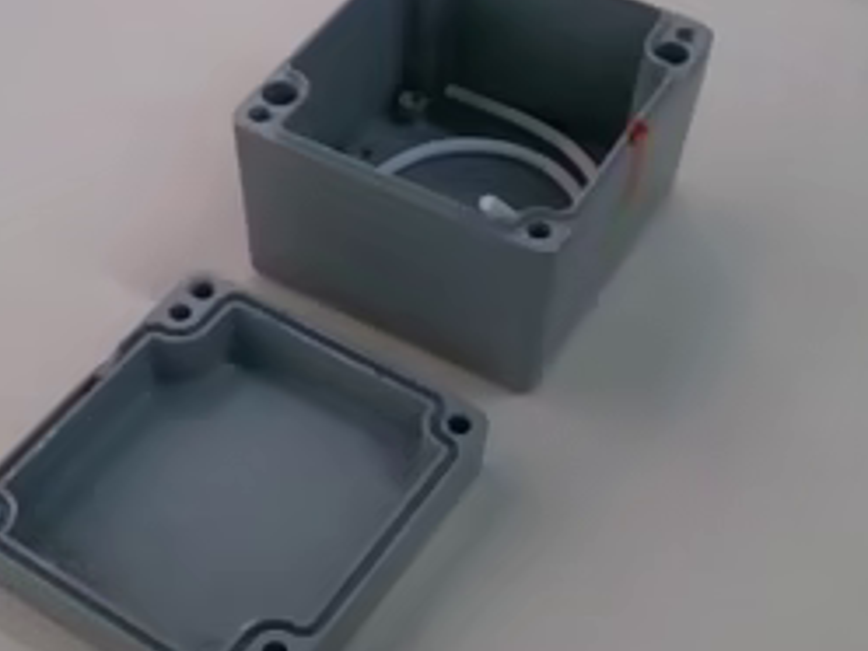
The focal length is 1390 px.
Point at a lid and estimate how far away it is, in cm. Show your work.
Position in the image: (218, 509)
Endpoints: (68, 396), (390, 594)
Size in the image = √((390 − 68)² + (594 − 396)²) = 378 px
Actual size ≈ 7.3 cm
Distance from the camera = focal length × actual size / size in the image = 1390 × 7.3 / 378 = 26.8 cm
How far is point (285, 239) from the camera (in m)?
0.294
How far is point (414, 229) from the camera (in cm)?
26.8
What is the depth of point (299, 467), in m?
0.274
